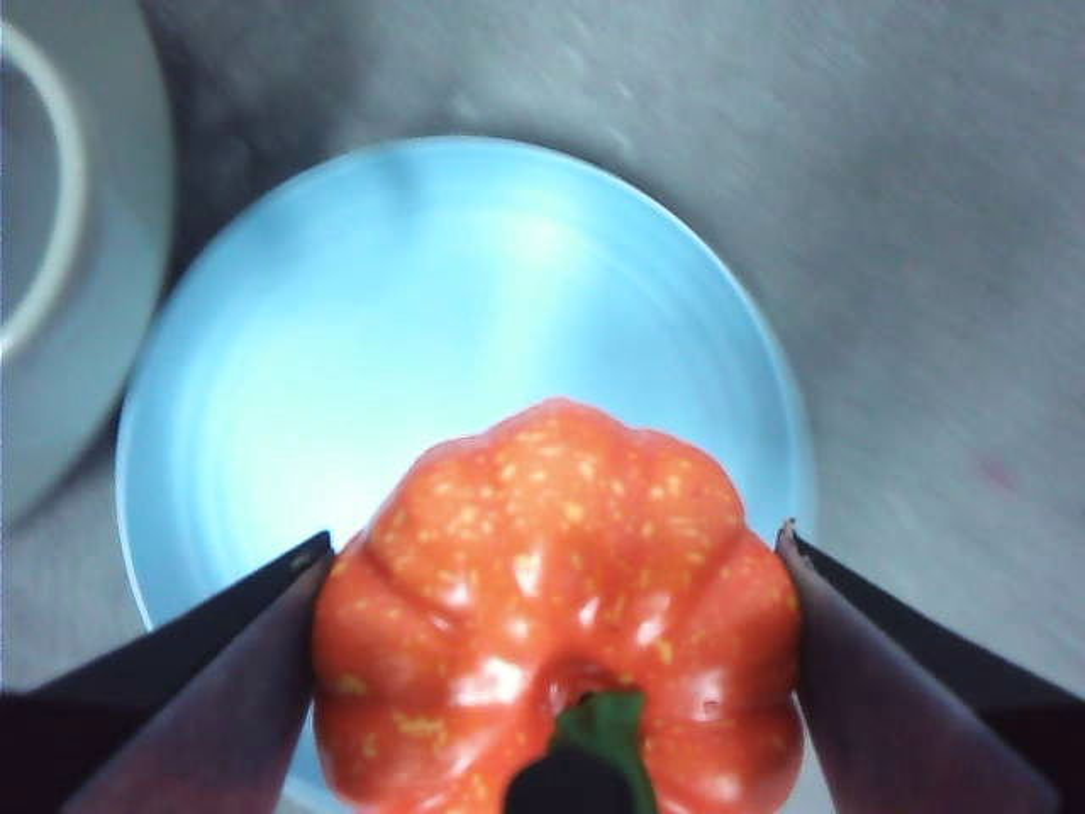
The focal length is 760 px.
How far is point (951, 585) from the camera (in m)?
0.26
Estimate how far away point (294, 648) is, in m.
0.11
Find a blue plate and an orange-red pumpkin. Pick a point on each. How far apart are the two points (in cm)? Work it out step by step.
Blue plate: at (424, 323), depth ≈ 25.3 cm
Orange-red pumpkin: at (556, 613), depth ≈ 9.6 cm
Offset in the image plane ≈ 6.9 cm
Depth offset = 25.3 - 9.6 = 15.7 cm
Distance = sqrt(offset in the image plane^2 + depth offset^2) = sqrt(6.9^2 + 15.7^2) = 17.1 cm
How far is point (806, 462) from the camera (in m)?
0.24
